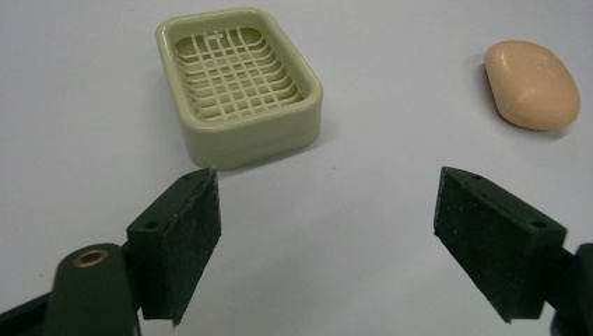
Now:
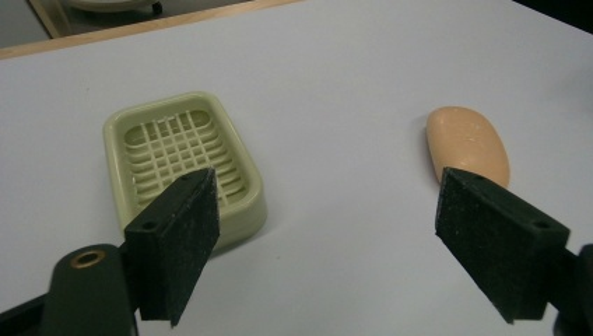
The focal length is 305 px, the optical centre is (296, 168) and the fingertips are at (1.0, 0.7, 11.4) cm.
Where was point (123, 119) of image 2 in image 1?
[174, 28]
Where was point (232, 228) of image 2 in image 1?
[290, 132]
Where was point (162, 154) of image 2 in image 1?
[216, 70]
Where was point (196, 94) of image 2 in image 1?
[248, 10]
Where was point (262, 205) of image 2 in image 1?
[321, 112]
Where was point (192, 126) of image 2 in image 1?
[242, 43]
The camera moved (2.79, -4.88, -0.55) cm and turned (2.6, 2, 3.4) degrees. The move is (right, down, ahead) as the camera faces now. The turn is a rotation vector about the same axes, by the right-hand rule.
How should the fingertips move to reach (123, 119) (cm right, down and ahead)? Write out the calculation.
Same point in image 1: (174, 28)
Lens distortion: small
Corrected for the turn = (174, 28) rotated by (-2.6, -2, -3.4) degrees = (156, 50)
Parallax in y = 50 - 119 = -69 px
Pixels from centre = 50 - 168 = -118 px
Depth = (focal length * move down - pixels from centre * move ahead) / parallax = (305 * (-4.88) - (-118) * (-0.55)) / (-69) = (-1488.4 - 64.9) / (-69) = -1553.3 / (-69) = 22.5 cm
Right of the camera = (x - centre x) * depth / focal length = (123 - 296) * 22.5 / 305 = -12.8 cm
Down from the camera = (y - centre y) * depth / focal length = (119 - 168) * 22.5 / 305 = -3.6 cm
Offset = (right, down, depth) - fingertips = (-12.8, -3.6, 22.5) - (1.0, 0.7, 11.4) = (-13.8, -4.3, 11.1) cm
Would closing now pinch that exact spot? no
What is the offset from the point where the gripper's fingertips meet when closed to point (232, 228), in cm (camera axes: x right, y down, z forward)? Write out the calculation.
Same point in image 1: (290, 132)
Lens distortion: small
Corrected for the turn = (290, 132) rotated by (-2.6, -2, -3.4) degrees = (278, 147)
Parallax in y = 147 - 228 = -81 px
Pixels from centre = 147 - 168 = -21 px
Depth = (focal length * move down - pixels from centre * move ahead) / parallax = (305 * (-4.88) - (-21) * (-0.55)) / (-81) = (-1488.4 - 11.55) / (-81) = -1499.95 / (-81) = 18.5 cm
Right of the camera = (x - centre x) * depth / focal length = (232 - 296) * 18.5 / 305 = -3.9 cm
Down from the camera = (y - centre y) * depth / focal length = (228 - 168) * 18.5 / 305 = 3.6 cm
Offset = (right, down, depth) - fingertips = (-3.9, 3.6, 18.5) - (1.0, 0.7, 11.4) = (-4.9, 2.9, 7.1) cm
Would closing now pinch that exact spot? no
